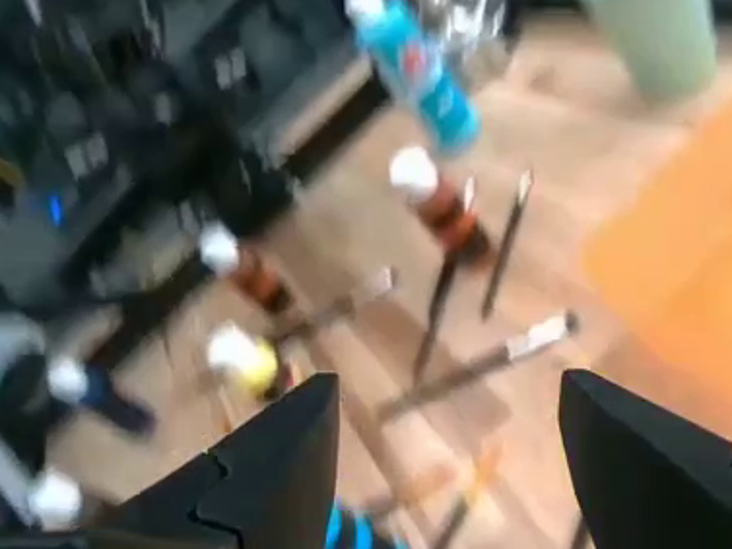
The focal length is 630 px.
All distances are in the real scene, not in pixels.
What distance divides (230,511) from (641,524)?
0.165 feet

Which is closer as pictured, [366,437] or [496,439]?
[496,439]

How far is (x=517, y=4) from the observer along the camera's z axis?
66.5cm

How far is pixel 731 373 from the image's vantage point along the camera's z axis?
0.299 metres

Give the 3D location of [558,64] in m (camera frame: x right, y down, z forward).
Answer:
(0.179, -0.194, 0.579)

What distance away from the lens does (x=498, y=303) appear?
0.430 metres

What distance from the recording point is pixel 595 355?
0.355 m

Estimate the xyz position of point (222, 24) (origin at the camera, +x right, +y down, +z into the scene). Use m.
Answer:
(-0.251, -0.442, 1.139)

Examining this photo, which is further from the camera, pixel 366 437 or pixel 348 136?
pixel 348 136

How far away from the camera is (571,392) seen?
99 mm

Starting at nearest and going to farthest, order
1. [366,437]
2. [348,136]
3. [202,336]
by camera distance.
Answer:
1. [366,437]
2. [202,336]
3. [348,136]

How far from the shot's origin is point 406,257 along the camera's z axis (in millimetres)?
532

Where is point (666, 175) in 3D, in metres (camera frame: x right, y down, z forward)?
(0.158, -0.052, 0.323)

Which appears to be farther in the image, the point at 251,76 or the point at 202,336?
the point at 202,336

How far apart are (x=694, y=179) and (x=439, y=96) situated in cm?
27.3

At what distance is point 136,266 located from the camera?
3.073ft

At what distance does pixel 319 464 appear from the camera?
8.7cm

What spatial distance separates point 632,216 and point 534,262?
116mm

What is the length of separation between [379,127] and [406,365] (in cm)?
36.8

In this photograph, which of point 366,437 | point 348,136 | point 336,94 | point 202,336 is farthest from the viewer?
point 336,94

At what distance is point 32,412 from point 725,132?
73.6 centimetres

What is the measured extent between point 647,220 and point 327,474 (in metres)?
0.287

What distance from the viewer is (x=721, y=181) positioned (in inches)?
13.30
